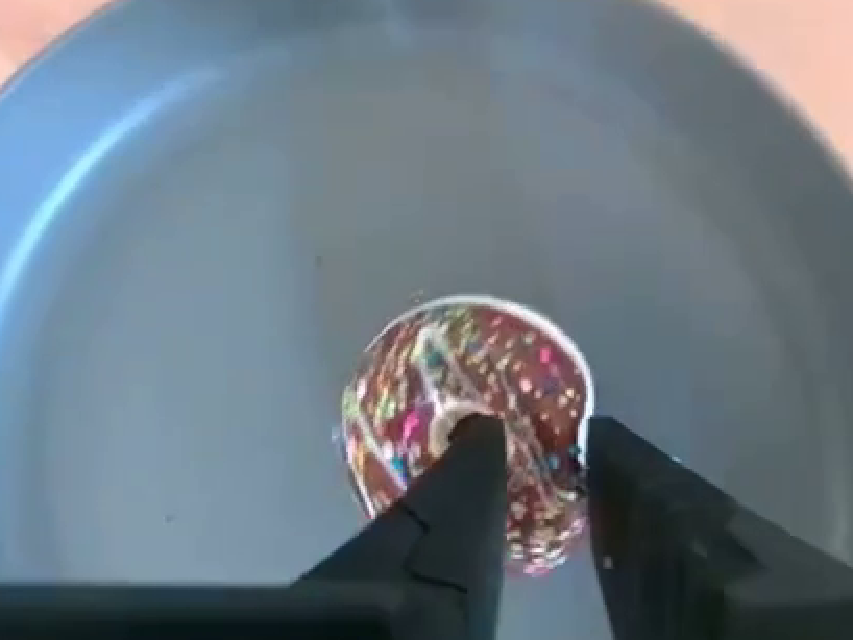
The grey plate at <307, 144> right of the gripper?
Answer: No.
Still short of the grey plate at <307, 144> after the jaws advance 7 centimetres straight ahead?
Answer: No.
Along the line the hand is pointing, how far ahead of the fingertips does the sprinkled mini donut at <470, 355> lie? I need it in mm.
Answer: 6
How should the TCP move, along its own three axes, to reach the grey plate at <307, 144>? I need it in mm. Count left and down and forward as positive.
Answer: 46, -46, 40
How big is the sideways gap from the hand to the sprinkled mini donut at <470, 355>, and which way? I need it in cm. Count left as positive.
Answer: 1.4
